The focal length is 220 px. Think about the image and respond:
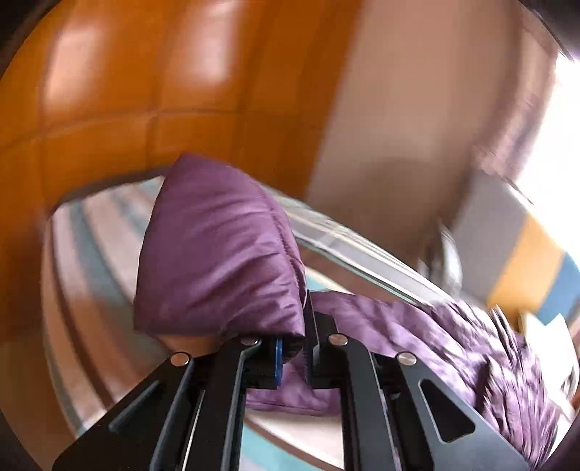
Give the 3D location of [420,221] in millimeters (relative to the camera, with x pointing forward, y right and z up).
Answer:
(1172, 780, 122)

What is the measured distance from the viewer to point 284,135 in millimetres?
1083

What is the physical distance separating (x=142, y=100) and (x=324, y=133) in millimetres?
1156

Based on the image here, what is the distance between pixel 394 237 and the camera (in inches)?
51.27

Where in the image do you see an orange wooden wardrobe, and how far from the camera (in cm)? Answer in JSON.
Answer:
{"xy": [127, 91], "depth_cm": 40.7}

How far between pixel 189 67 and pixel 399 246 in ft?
4.65

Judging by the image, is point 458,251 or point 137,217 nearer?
point 137,217

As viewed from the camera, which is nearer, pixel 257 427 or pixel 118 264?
pixel 257 427

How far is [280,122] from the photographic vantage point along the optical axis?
1004mm

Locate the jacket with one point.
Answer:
(471, 348)

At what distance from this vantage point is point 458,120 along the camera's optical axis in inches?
33.03

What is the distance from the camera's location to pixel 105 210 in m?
0.32

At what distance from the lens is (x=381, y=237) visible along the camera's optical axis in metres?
1.35

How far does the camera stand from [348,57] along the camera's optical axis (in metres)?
1.04

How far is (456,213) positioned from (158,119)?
1.25 meters

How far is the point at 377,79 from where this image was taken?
101.7cm

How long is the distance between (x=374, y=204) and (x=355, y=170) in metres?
0.25

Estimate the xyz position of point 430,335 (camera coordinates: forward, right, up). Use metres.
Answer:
(0.217, 0.171, -0.114)

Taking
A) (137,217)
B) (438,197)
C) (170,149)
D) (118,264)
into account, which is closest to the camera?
(118,264)
